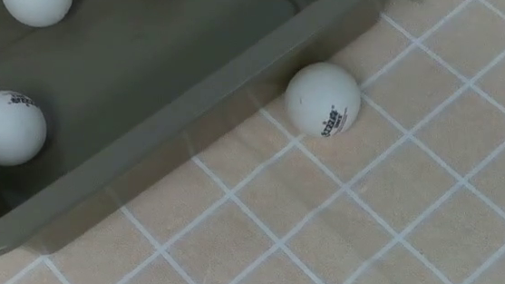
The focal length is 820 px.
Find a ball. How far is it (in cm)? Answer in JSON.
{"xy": [322, 93], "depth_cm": 42.0}
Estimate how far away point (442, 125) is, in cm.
45.0
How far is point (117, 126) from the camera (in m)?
0.46
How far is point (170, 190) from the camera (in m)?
0.44
